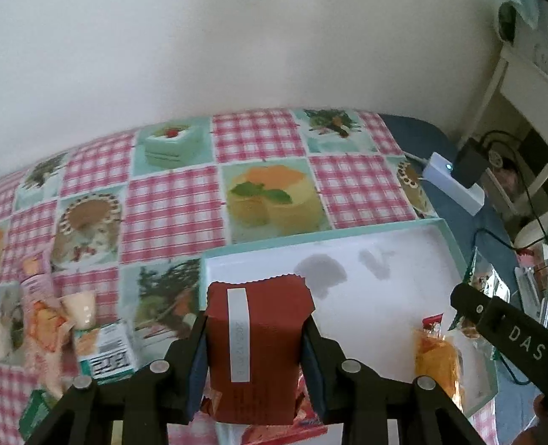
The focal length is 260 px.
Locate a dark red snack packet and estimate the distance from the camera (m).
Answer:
(258,349), 0.091 m

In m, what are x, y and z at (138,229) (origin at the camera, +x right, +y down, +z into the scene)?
(-0.154, 0.005, 0.268)

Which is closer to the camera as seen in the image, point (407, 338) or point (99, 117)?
point (407, 338)

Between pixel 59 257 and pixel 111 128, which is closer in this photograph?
pixel 59 257

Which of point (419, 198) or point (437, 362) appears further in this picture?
point (419, 198)

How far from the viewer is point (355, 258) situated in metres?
0.263

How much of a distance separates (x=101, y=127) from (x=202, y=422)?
17.36 inches

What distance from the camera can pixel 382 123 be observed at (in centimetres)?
40.2

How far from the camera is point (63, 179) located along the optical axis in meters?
0.291

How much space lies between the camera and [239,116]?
0.370m

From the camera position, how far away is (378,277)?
0.253 meters

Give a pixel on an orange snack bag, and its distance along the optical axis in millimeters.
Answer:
[435, 360], 175 millimeters

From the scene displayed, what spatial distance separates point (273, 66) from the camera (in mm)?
343

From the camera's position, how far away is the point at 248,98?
0.379 meters

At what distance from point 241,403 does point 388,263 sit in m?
0.225

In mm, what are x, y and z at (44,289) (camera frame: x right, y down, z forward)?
(-244, 64, 190)

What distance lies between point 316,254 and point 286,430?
0.169 metres

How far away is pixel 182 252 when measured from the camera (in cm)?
25.6
